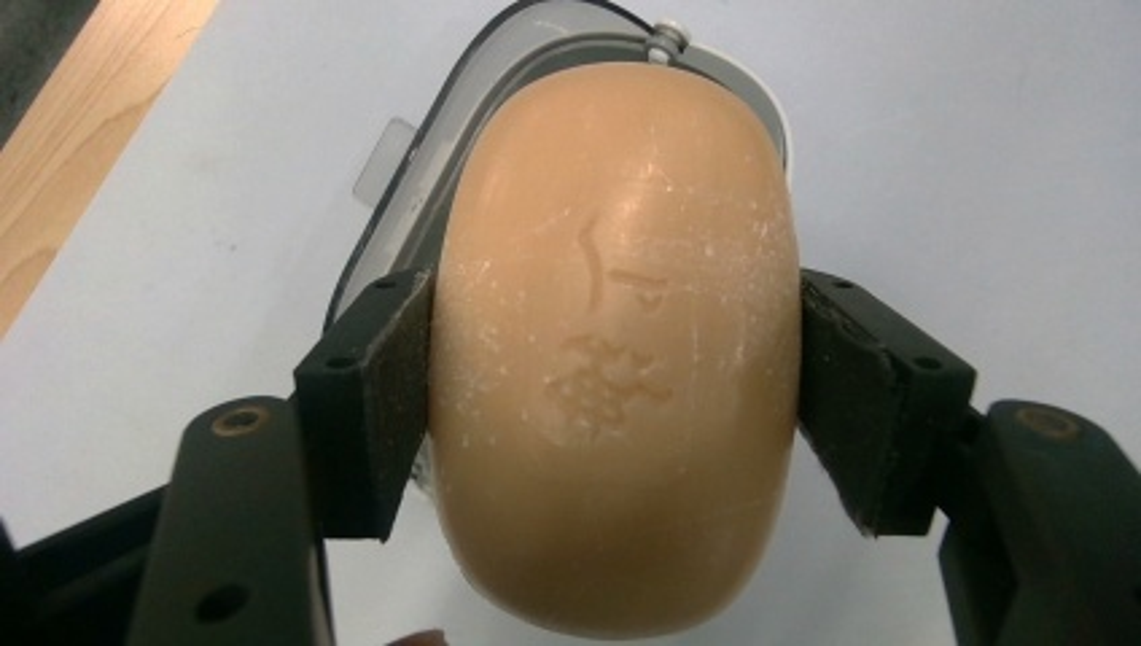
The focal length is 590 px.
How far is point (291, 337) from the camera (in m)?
0.194
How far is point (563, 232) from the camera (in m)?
0.084
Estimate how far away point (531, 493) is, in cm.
8.2
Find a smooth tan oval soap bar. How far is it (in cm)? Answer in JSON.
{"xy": [614, 318], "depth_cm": 8.0}
